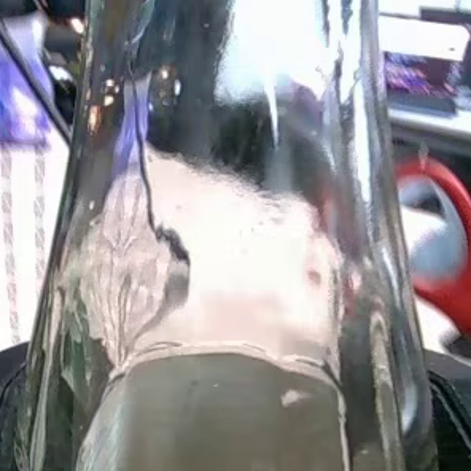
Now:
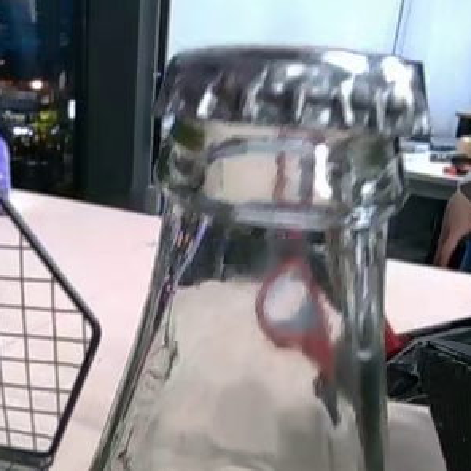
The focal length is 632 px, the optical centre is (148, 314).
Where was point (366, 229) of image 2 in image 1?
moved
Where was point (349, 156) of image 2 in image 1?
moved
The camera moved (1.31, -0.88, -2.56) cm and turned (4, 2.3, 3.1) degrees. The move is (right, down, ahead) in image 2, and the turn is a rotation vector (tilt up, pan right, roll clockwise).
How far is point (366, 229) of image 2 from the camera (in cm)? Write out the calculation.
Same point in image 1: it moved, so can't triangulate
Depth by eye ≈ 7.7 cm
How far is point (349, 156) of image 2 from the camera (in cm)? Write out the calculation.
Same point in image 1: it moved, so can't triangulate
Depth by eye ≈ 7.4 cm
